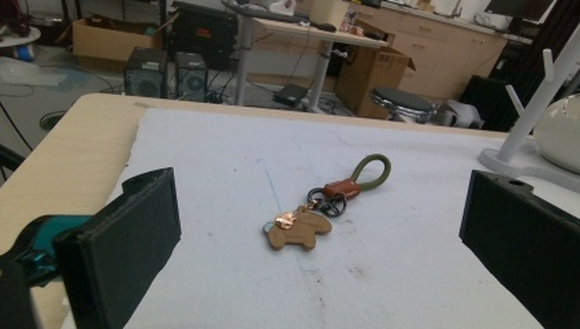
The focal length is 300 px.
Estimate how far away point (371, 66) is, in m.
2.298
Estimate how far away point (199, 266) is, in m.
0.198
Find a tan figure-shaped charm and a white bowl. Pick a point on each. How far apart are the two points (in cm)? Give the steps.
Tan figure-shaped charm: at (294, 229), depth: about 23.9 cm
White bowl: at (557, 130), depth: about 44.6 cm
Gap across the image: about 41.4 cm
Depth gap = 44.6 - 23.9 = 20.7 cm
Total distance = sqrt(gap across the image^2 + depth gap^2) = sqrt(41.4^2 + 20.7^2) = 46.3 cm
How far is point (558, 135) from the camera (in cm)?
44.5
